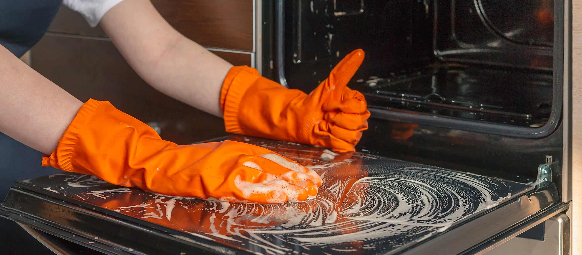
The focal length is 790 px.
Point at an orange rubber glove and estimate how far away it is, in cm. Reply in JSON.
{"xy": [175, 162], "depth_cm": 87.9}
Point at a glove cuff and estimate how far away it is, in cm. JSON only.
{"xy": [73, 138], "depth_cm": 88.6}
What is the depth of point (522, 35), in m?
1.199
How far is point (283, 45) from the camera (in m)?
1.202
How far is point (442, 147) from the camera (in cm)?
106.2
